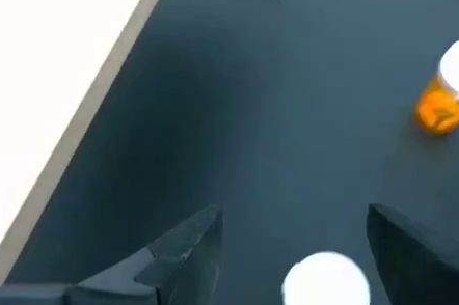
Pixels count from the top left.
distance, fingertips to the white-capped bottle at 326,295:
9.2cm
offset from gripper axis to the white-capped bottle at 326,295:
2.4cm right, 7.6cm down
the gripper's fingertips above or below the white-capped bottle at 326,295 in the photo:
above
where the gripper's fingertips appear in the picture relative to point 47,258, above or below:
above
